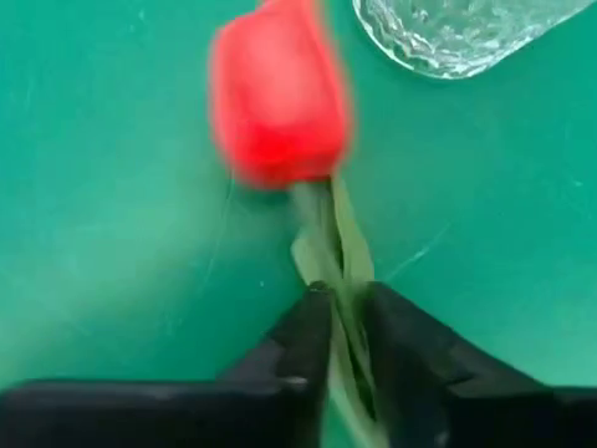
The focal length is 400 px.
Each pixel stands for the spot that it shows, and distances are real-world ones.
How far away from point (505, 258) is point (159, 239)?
0.109 m

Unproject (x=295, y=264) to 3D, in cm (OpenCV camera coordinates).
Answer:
(-0.1, 1.2, 11.7)

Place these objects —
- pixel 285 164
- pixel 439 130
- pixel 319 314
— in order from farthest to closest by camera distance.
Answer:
pixel 439 130
pixel 285 164
pixel 319 314

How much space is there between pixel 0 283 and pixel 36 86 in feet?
0.177

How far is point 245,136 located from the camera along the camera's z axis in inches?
4.32

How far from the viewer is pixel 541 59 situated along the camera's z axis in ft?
0.468

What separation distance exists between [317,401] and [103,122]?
9.3cm

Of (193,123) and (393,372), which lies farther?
(193,123)

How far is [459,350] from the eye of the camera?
0.066 m

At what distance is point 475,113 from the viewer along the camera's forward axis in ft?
0.444

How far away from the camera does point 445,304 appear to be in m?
0.126

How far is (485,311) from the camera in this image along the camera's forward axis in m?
0.128

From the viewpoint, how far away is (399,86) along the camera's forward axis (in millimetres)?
131

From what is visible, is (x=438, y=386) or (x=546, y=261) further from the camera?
(x=546, y=261)

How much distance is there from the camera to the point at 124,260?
10.9 cm

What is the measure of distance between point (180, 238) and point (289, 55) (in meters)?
0.060

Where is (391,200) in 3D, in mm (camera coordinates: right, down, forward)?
(29, -7, 126)

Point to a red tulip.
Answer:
(275, 92)
